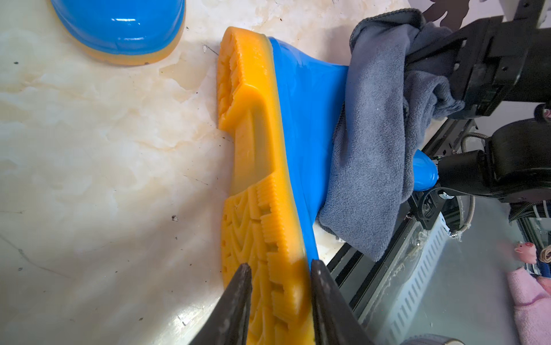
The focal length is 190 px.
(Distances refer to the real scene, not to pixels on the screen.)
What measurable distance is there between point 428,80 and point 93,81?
278mm

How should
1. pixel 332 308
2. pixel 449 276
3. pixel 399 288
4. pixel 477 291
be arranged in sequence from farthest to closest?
pixel 477 291 > pixel 449 276 > pixel 399 288 > pixel 332 308

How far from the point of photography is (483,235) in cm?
39.8

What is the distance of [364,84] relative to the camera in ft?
0.578

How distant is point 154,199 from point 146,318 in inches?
2.84

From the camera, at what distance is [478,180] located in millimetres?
268

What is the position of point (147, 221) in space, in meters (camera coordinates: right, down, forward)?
(-0.092, 0.036, 0.135)

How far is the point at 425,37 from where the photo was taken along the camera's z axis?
0.703 feet

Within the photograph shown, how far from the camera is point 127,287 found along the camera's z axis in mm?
124

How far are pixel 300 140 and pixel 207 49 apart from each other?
0.398ft

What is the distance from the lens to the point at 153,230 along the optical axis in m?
0.136

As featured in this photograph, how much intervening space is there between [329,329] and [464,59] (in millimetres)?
245

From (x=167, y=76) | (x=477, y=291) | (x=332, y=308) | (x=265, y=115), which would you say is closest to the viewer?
(x=332, y=308)

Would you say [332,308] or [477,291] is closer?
[332,308]

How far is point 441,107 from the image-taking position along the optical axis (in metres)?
0.199

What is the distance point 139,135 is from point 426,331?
0.389m

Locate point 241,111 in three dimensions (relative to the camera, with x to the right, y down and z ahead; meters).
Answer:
(-0.026, -0.038, 0.141)

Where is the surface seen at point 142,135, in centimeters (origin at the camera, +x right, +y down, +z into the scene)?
(-10.1, -2.1, 14.4)

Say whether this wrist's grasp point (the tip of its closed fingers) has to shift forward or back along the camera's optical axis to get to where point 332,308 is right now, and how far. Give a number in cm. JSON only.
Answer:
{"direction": "back", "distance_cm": 2.8}

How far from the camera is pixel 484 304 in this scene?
0.343 m

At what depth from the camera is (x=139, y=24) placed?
125 mm

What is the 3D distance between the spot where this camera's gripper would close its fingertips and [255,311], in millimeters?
24

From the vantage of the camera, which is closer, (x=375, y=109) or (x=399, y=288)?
(x=375, y=109)

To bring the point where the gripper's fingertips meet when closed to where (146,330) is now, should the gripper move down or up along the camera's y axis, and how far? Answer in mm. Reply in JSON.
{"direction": "down", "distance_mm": 49}

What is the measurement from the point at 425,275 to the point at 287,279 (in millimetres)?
299

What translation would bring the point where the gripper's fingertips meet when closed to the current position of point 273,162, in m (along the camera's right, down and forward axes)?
(-0.003, -0.053, 0.013)

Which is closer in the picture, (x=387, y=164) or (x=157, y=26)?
(x=157, y=26)
